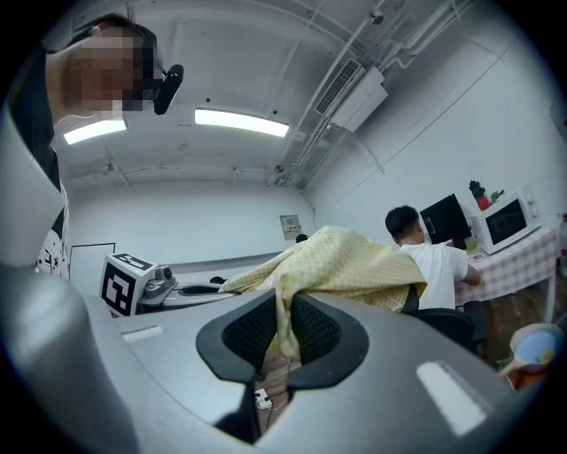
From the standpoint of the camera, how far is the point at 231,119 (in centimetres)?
133.8

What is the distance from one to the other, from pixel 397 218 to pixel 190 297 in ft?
2.92

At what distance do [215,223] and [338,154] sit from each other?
2724 mm

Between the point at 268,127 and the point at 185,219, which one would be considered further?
the point at 185,219

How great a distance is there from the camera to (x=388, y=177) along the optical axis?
165.3 cm

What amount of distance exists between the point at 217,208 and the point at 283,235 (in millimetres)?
1415

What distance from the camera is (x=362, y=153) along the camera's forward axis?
6.453ft

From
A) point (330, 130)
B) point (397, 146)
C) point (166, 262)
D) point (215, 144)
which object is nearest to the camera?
point (397, 146)

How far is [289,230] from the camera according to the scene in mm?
2816

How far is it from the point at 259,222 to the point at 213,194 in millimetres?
1075

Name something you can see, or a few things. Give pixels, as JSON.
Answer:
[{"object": "garment", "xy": [345, 261]}]

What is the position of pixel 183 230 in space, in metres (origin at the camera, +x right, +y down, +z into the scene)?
(-1.762, 0.135, 2.012)

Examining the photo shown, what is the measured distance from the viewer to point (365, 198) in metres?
2.05

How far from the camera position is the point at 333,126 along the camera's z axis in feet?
6.63

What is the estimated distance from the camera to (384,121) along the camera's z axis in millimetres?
1491

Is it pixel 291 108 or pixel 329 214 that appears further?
pixel 329 214

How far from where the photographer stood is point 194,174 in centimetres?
229.2

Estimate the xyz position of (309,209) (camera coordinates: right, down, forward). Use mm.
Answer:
(613, -336, 3254)
